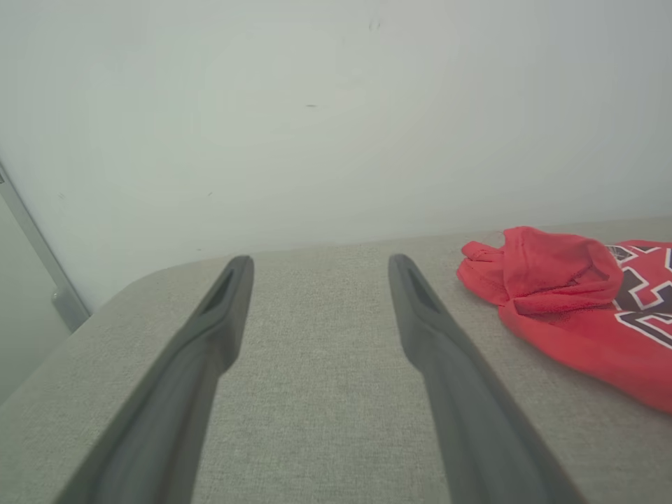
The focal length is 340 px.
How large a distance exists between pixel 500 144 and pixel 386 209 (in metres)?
0.20

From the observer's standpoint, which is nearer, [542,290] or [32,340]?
[542,290]

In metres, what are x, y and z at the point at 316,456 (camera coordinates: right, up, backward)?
(-0.012, -0.123, -0.208)

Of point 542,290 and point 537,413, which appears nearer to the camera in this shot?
point 537,413

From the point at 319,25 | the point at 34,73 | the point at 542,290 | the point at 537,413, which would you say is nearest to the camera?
the point at 537,413

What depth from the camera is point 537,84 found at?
0.48m

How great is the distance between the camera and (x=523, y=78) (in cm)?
47.3

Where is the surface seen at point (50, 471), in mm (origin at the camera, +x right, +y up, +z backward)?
(-200, -154, -230)

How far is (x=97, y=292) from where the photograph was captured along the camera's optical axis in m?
0.76

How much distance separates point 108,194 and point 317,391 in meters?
0.60

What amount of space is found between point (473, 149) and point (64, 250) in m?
0.82

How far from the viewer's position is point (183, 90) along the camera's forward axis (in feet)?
1.72

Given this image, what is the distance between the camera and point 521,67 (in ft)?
1.53

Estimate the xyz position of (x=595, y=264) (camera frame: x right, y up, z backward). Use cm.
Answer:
(19.6, -1.0, -25.6)

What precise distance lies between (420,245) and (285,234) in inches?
11.35

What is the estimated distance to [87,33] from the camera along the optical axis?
1.612 ft

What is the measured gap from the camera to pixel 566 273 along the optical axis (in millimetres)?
260

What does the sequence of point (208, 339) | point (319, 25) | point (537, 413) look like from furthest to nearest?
point (319, 25), point (537, 413), point (208, 339)

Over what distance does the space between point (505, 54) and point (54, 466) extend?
649 millimetres

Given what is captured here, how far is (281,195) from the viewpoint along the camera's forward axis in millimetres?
596

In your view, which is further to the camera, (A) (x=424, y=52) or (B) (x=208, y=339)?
(A) (x=424, y=52)

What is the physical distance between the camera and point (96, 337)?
0.37 m

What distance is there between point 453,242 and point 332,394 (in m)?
0.25
